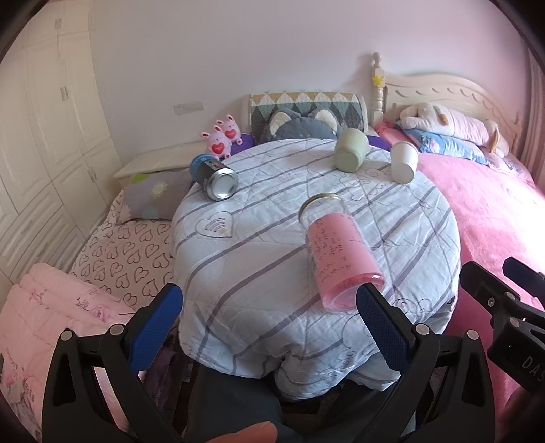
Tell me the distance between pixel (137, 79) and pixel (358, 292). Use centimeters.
196.3 centimeters
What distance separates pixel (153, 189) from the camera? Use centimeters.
109.6 centimeters
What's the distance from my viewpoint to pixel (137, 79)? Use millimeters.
1157 millimeters
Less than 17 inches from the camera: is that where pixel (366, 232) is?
yes
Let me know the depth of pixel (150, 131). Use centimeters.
148.4 centimeters
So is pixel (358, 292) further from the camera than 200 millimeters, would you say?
no
